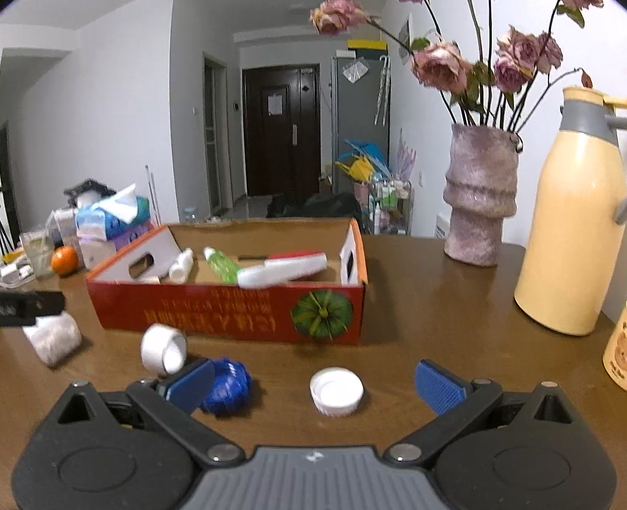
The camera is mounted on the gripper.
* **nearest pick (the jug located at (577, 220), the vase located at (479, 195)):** The jug
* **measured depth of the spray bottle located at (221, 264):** 43 centimetres
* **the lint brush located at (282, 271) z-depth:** 29 centimetres
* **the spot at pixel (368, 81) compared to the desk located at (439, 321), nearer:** The desk located at (439, 321)
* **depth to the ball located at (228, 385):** 23 centimetres
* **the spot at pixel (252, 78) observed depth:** 416 centimetres
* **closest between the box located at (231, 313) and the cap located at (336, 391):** The cap
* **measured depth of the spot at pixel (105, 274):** 34 centimetres
